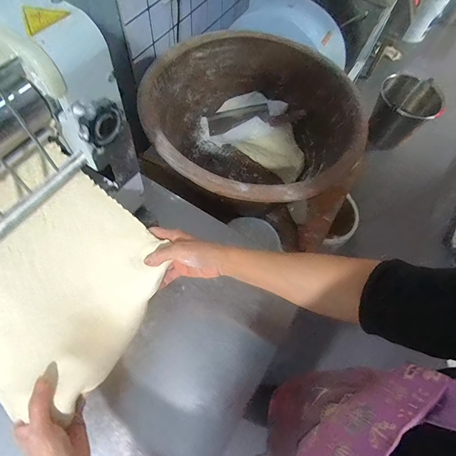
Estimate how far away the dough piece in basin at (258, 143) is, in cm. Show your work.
Endpoints: (201, 118), (302, 172)
Real size ≈ 38.4 cm
Apparent size = √((302 − 201)² + (172 − 118)²) = 115 px
Focal length ≈ 310 px
Depth = focal length × real size / apparent size = 310 × 38.4 / 115 = 103.5 cm
